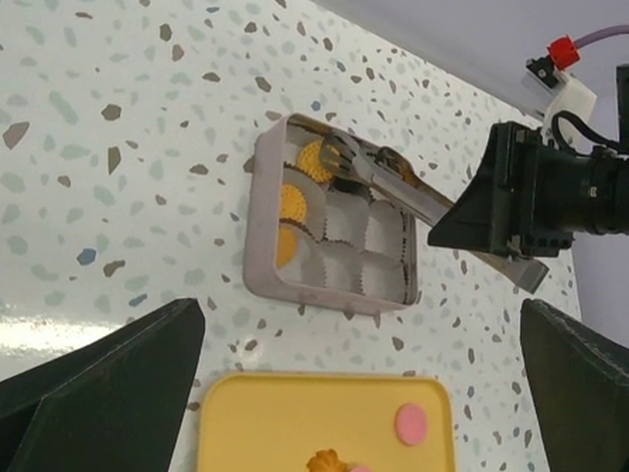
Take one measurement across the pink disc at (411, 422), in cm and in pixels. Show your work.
Real span ≈ 4.4 cm
Edge pixels: (411, 403), (411, 445)
Span in pixels = 445 − 403 = 42 px
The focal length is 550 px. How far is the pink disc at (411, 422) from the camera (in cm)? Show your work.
Distance = focal length × real span / span in pixels = 550 × 4.4 / 42 = 57.6 cm
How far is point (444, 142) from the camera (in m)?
0.813
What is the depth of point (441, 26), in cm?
80.7
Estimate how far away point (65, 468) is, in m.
0.083
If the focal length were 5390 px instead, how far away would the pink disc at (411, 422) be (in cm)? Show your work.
Distance = focal length × real span / span in pixels = 5390 × 4.4 / 42 = 564.7 cm
